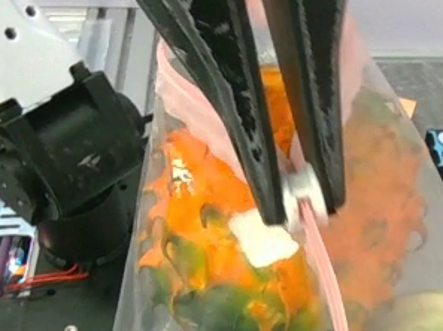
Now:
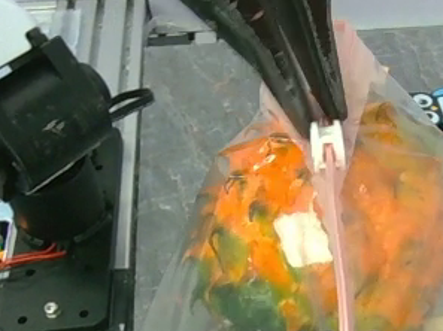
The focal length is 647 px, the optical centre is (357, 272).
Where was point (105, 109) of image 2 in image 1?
[139, 144]
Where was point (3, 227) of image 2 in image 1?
[25, 242]
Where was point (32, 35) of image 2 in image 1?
[75, 69]
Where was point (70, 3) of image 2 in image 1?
[101, 12]
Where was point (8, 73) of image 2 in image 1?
[47, 101]
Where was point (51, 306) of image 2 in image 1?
[71, 329]
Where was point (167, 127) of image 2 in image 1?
hidden
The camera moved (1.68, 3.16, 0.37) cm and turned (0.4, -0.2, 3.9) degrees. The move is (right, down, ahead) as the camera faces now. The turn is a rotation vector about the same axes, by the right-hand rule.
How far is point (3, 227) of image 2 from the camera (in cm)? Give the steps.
In image 1: (25, 242)
Lens distortion: small
Without the rotation = (25, 242) rotated by (-0.4, 0.2, -3.9) degrees = (27, 269)
Parallax in y = 269 - 227 = 42 px
Pixels from centre = 269 - 272 = -3 px
Depth = (focal length · move down - pixels from centre · move ahead) / parallax = (647 · 3.16 - (-3) · 0.37) / 42 = (2044.52 - (-1.11)) / 42 = 2045.63 / 42 = 48.7 cm
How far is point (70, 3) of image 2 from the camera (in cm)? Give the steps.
In image 1: (101, 12)
Lens distortion: small
Without the rotation = (101, 12) rotated by (-0.4, 0.2, -3.9) degrees = (87, 35)
Parallax in y = 35 - 3 = 32 px
Pixels from centre = 35 - 272 = -237 px
Depth = (focal length · move down - pixels from centre · move ahead) / parallax = (647 · 3.16 - (-237) · 0.37) / 32 = (2044.52 - (-87.69)) / 32 = 2132.21 / 32 = 66.6 cm
